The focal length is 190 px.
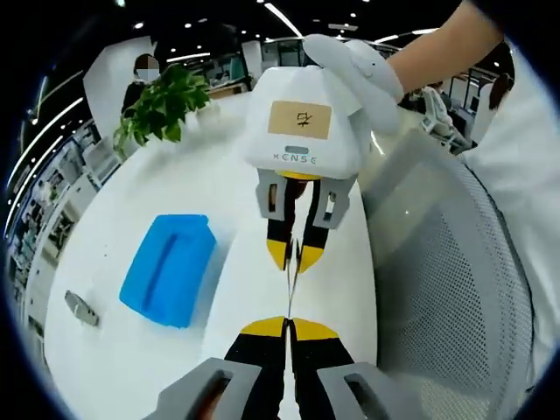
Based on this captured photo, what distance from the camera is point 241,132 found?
1.898ft

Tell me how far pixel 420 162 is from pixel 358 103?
23.3 centimetres

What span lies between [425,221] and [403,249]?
5.3cm

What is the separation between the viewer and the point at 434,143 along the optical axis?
0.189 m

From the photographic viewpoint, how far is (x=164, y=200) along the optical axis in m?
0.378

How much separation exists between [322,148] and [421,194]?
0.236 meters

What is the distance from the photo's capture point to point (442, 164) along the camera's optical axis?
7.22 inches

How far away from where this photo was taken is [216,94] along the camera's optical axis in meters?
1.670

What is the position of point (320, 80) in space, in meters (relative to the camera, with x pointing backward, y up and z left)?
(-0.056, 0.059, -0.012)

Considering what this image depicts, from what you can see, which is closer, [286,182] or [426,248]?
[286,182]

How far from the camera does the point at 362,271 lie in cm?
23.6

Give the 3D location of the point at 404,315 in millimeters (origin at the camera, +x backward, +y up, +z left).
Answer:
(-183, -112, -145)

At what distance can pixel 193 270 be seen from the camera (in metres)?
0.225

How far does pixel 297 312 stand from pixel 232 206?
22.5 centimetres

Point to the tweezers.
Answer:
[290, 297]

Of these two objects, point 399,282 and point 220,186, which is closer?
point 399,282

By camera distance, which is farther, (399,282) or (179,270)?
(179,270)

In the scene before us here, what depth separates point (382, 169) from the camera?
28.8 centimetres
